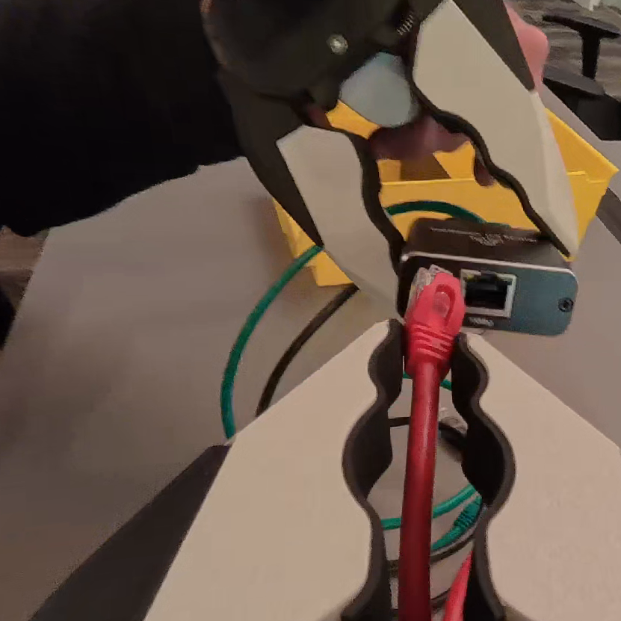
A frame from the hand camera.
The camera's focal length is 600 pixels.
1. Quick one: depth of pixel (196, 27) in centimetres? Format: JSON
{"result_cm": 31.4}
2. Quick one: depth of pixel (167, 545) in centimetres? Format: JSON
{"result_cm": 7.9}
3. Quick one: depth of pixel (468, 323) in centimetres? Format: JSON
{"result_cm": 19.3}
